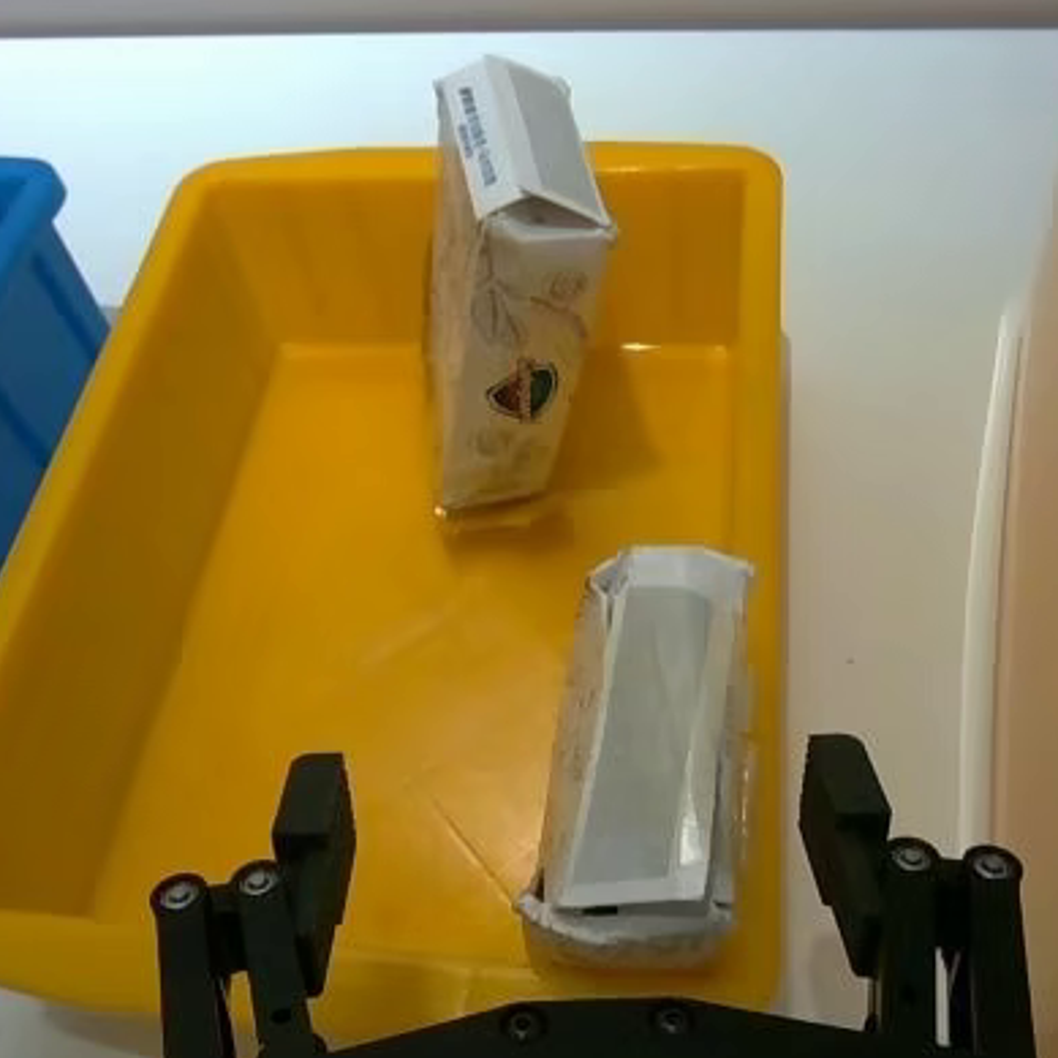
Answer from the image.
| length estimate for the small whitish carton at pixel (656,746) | 7.1 centimetres |
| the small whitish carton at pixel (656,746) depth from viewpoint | 16.7 centimetres |
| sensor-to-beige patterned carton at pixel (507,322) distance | 26.1 centimetres |
